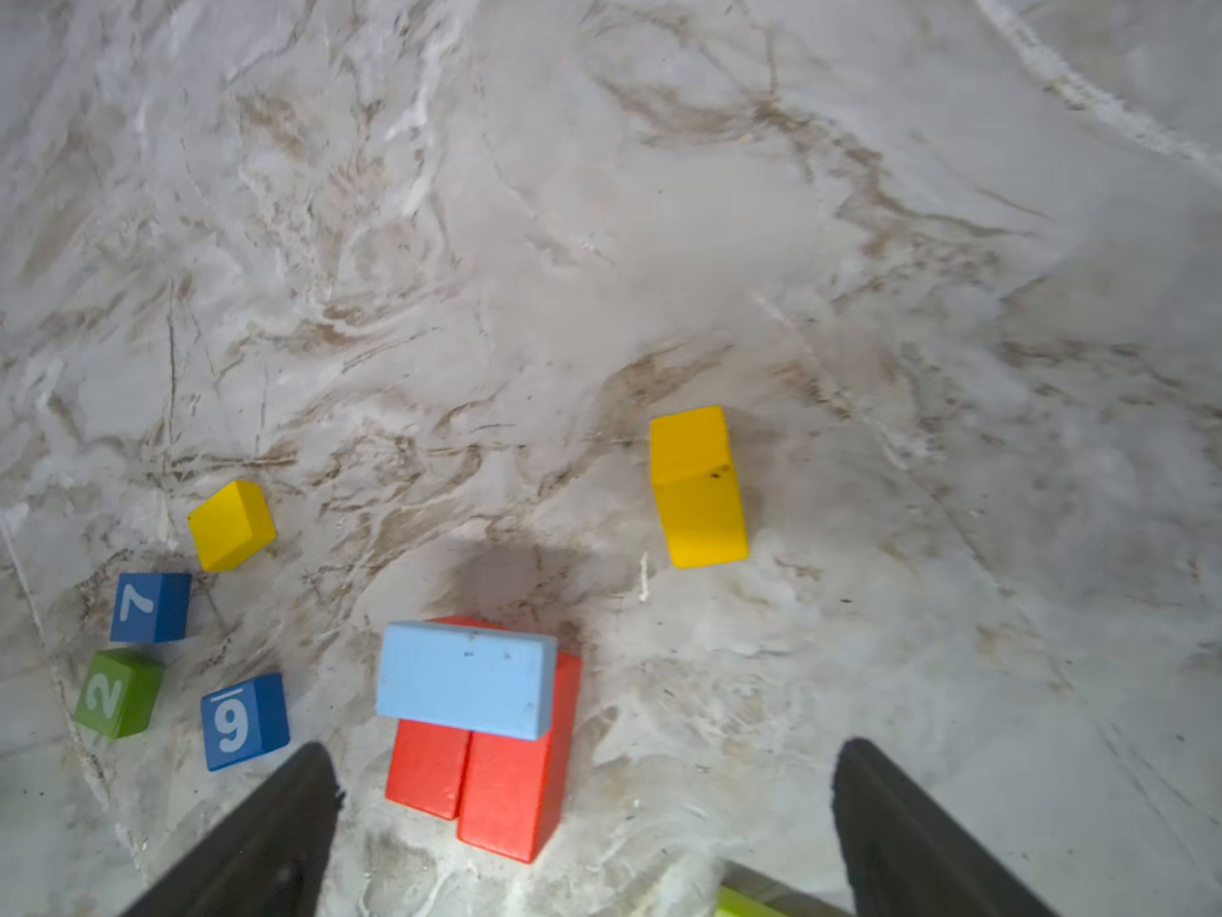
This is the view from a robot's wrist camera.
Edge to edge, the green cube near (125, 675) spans 3 cm.
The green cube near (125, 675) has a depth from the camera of 26 cm.
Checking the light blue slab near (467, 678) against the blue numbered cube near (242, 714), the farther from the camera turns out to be the blue numbered cube.
